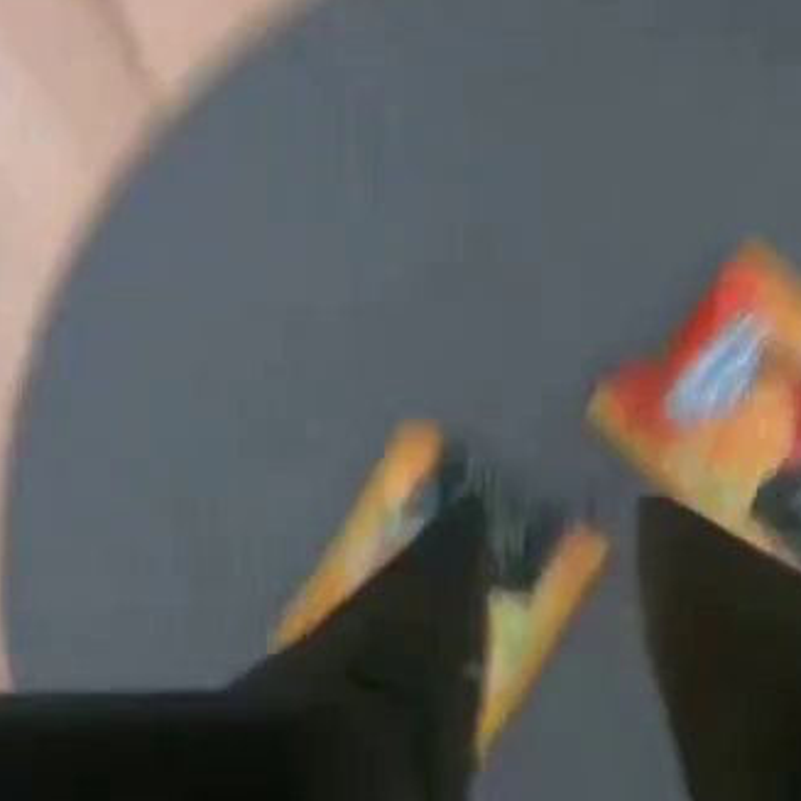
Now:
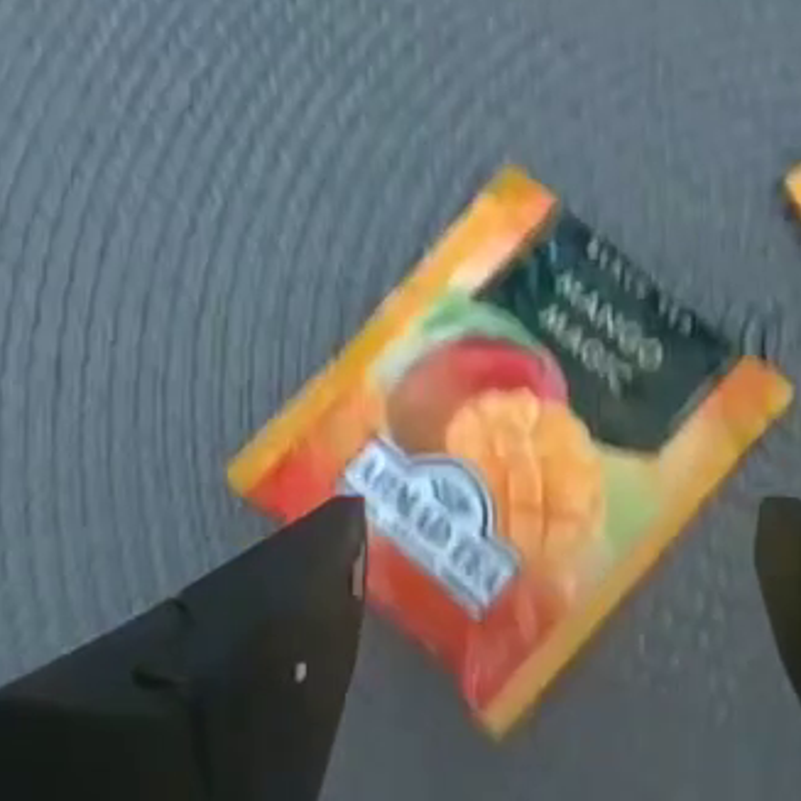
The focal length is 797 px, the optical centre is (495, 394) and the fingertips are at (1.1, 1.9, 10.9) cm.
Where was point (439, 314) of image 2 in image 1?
[381, 522]
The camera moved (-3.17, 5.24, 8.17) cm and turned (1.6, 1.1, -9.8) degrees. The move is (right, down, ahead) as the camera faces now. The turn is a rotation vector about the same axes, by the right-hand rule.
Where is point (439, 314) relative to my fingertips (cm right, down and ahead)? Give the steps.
Match in image 1: (381, 522)
Lens distortion: small
With the camera's turn undone = (381, 522) rotated by (-1.6, -1.1, 9.8) degrees = (343, 522)
Shift in y = 522 - 314 = 208 px
Pixels from centre = 522 - 394 = 128 px
Depth = (focal length · move down - pixels from centre · move ahead) / shift = (797 · 5.24 - 128 · 8.17) / 208 = (4176.28 - 1045.76) / 208 = 3130.52 / 208 = 15.1 cm
Right of the camera = (x - centre x) · depth / focal length = (439 - 495) · 15.1 / 797 = -1.1 cm
Down from the camera = (y - centre y) · depth / focal length = (314 - 394) · 15.1 / 797 = -1.5 cm
Offset = (right, down, depth) - fingertips = (-1.1, -1.5, 15.1) - (1.1, 1.9, 10.9) = (-2.2, -3.4, 4.2) cm
Between the fingers? no
